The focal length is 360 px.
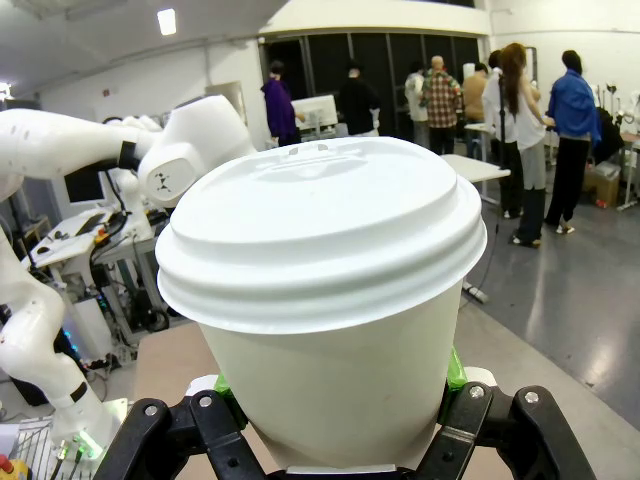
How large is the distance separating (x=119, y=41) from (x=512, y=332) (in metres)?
5.344

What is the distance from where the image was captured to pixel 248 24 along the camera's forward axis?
483.8cm

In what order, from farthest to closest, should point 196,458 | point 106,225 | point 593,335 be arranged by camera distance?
point 106,225
point 593,335
point 196,458

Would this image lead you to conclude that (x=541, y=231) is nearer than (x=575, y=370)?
No

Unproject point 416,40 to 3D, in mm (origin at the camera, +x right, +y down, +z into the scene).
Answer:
(1932, -4161, 6335)

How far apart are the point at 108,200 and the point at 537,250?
11.909ft

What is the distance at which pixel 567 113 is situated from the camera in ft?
8.379

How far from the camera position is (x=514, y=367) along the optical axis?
1.658 m

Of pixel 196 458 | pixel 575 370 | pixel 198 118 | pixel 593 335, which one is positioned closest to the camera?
pixel 198 118

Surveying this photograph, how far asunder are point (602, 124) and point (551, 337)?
3.076m

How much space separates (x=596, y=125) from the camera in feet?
7.875

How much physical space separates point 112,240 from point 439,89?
3981 millimetres

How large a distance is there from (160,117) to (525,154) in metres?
5.529

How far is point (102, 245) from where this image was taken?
6.607 ft

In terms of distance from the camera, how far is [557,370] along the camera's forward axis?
5.084ft

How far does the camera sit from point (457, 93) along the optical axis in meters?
4.123

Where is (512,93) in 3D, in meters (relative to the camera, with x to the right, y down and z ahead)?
(1.492, -1.200, 2.386)

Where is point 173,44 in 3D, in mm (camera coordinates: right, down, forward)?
(-2482, -3448, 5172)

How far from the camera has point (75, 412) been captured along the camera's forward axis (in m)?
0.626

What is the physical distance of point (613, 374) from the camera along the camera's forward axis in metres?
1.390

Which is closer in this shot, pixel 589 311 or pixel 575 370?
pixel 575 370

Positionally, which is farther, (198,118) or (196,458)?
(196,458)

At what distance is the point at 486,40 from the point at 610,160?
15.188 ft
